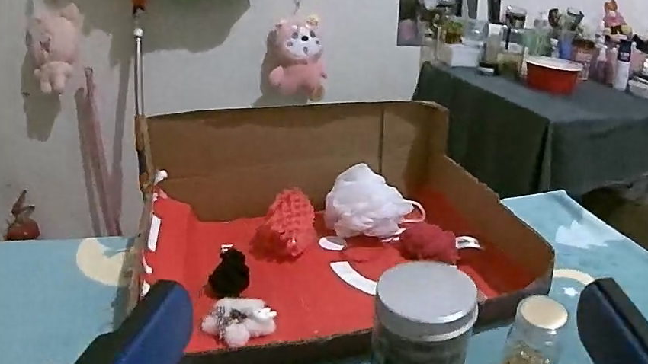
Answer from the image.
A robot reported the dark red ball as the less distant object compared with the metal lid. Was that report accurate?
no
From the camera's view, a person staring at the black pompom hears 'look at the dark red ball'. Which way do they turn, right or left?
right
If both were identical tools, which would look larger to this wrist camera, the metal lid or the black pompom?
the metal lid
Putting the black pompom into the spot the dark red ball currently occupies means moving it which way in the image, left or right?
right
